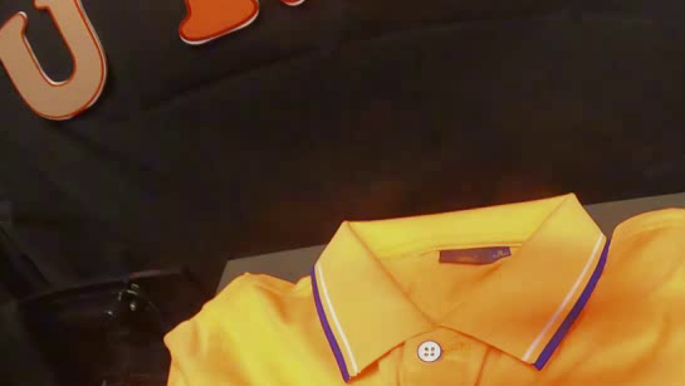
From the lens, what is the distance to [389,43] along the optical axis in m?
0.521

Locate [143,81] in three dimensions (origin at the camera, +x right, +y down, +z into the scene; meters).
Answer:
(-0.319, -0.213, 0.577)

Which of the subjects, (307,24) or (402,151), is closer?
(307,24)

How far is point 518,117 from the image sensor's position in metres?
0.564

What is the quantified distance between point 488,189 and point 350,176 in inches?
9.06

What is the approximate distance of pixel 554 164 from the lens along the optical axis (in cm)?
60.7

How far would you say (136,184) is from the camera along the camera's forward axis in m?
0.726

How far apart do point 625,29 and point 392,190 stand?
18.57 inches

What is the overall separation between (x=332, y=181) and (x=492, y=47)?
0.345 metres

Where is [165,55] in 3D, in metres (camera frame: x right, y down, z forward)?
(-0.272, -0.243, 0.546)

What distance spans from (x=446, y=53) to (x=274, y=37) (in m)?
0.231

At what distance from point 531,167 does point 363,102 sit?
0.956 feet

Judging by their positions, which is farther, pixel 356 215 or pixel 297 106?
pixel 356 215

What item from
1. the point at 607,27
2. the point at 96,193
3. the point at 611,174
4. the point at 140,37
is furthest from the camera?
the point at 96,193

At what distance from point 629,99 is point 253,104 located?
56.3 cm

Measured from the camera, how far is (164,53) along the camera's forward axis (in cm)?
54.3

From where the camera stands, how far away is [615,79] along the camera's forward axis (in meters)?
0.493

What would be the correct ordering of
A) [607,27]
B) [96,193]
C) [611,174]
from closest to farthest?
[607,27]
[611,174]
[96,193]

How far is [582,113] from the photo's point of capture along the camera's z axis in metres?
0.540

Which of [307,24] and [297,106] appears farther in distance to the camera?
[297,106]

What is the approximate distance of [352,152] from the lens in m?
0.643

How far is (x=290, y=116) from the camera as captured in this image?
608 mm

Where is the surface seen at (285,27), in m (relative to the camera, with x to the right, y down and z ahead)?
(-0.087, -0.259, 0.516)
